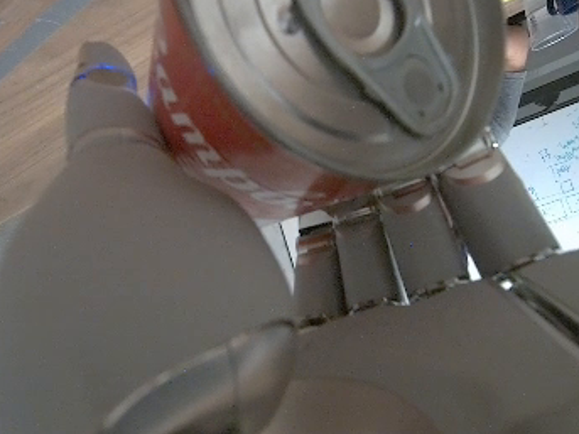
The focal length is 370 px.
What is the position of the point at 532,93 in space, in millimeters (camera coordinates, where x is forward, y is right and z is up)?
(1715, 1073, 504)

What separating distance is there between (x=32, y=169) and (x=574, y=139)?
6.503ft

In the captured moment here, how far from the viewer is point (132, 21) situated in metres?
0.30

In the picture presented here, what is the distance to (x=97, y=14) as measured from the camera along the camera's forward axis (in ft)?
0.92

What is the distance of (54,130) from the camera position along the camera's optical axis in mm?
424

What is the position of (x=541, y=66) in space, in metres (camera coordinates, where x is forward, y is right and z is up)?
(1.695, 1.096, 0.606)

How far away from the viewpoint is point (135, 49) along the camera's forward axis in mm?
338

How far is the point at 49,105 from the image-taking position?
14.70 inches

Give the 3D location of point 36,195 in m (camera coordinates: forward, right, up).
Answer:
(0.604, -0.425, 0.034)

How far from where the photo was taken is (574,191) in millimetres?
1690

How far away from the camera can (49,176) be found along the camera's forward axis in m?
0.55

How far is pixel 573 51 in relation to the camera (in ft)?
5.44

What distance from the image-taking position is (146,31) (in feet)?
1.05

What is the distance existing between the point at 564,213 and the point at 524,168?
9.62 inches
